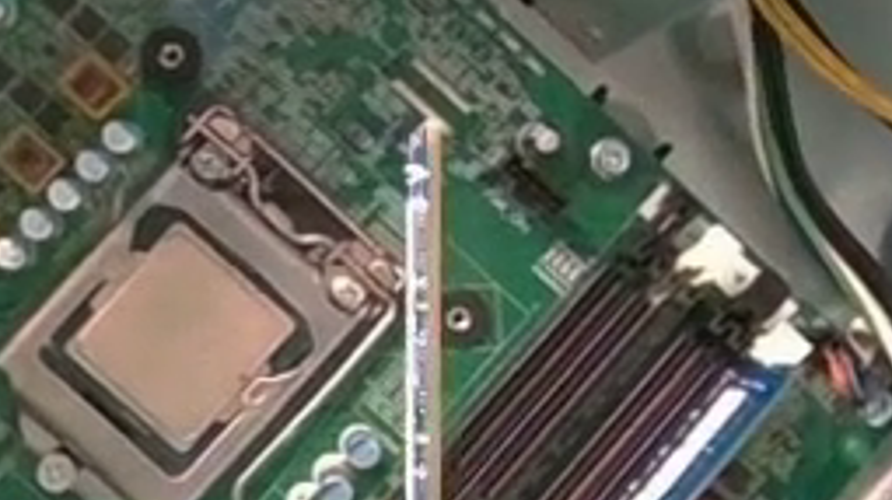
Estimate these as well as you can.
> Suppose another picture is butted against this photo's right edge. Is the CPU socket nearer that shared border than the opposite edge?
No.
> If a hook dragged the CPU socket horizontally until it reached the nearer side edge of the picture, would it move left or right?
Left.
